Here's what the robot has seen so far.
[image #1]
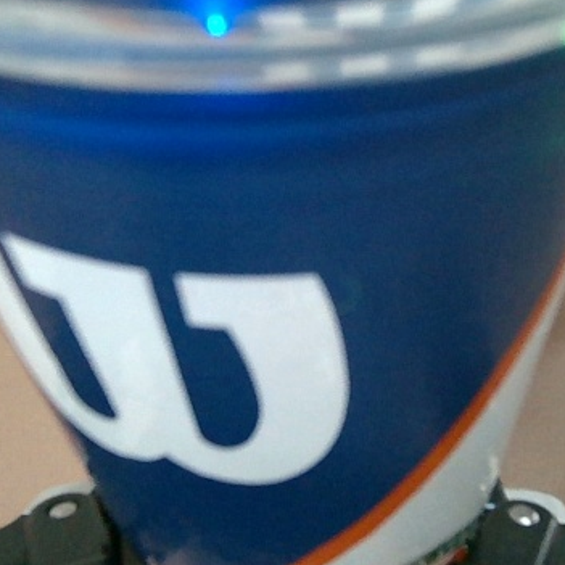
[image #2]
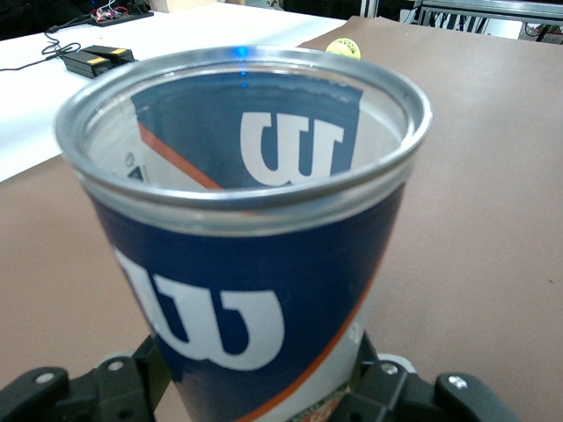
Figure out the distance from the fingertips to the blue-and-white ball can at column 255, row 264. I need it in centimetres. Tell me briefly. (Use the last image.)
Around 10.3 cm, I'd say.
